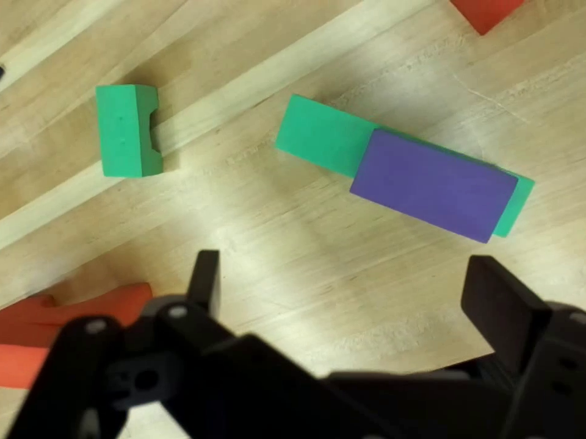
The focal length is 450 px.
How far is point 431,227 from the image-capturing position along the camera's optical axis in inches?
14.14

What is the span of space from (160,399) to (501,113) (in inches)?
12.37

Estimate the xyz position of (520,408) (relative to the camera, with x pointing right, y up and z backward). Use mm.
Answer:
(38, -32, -78)

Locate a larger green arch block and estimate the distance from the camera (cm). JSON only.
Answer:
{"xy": [326, 135], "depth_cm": 28.8}

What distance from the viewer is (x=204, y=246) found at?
403mm

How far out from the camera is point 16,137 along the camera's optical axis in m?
0.41

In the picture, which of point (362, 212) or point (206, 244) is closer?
point (362, 212)

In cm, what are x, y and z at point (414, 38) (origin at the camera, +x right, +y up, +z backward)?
(8.9, 13.4, -33.8)

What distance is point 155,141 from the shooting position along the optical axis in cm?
39.4

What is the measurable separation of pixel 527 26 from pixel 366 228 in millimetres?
181

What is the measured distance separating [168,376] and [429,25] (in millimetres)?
316

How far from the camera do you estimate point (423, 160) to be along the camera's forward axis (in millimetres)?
242

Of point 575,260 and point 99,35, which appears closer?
point 575,260

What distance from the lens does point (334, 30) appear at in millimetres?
348

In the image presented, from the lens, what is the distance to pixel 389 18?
1.112 feet

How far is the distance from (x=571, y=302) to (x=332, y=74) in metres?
0.25

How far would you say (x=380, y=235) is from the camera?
36.9cm

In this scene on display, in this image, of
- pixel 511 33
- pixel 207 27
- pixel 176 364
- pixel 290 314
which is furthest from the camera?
pixel 290 314
